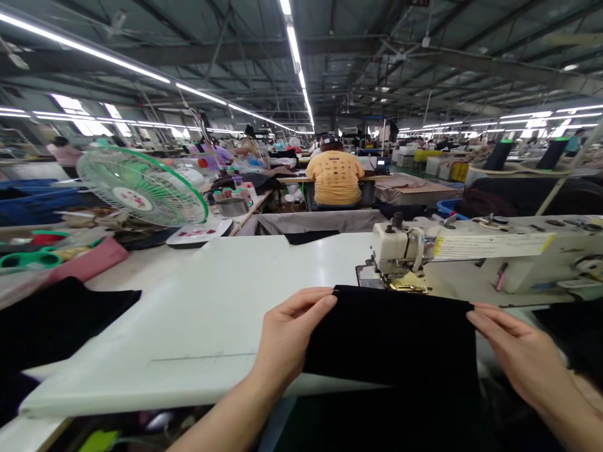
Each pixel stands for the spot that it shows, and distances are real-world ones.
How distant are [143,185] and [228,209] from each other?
0.498 m

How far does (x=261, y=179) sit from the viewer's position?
1533mm

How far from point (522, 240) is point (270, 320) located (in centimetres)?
43.5

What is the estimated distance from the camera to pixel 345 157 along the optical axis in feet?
4.898

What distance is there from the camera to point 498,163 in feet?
1.470

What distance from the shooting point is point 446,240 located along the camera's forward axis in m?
0.286

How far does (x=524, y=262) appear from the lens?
0.990ft

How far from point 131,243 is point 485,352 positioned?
1.120 metres

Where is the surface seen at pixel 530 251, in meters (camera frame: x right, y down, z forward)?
(0.421, 0.063, 0.269)

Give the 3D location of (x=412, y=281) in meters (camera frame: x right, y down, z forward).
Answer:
(0.273, 0.186, 0.434)

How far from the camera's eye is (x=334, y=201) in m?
1.611

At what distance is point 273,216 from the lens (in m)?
1.140

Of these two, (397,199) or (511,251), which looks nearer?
(511,251)

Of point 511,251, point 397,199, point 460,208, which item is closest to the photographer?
point 511,251

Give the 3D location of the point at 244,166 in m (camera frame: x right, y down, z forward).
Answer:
(-0.627, -0.922, 2.526)

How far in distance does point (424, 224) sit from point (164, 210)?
80.3cm

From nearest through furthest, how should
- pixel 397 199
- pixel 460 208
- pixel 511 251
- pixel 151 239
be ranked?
pixel 511 251 → pixel 151 239 → pixel 460 208 → pixel 397 199

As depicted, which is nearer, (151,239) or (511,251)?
(511,251)

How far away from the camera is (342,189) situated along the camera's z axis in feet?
4.984

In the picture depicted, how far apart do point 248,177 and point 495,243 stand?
150.6cm

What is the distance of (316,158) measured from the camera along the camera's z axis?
158.6 cm

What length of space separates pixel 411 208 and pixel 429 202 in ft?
1.547
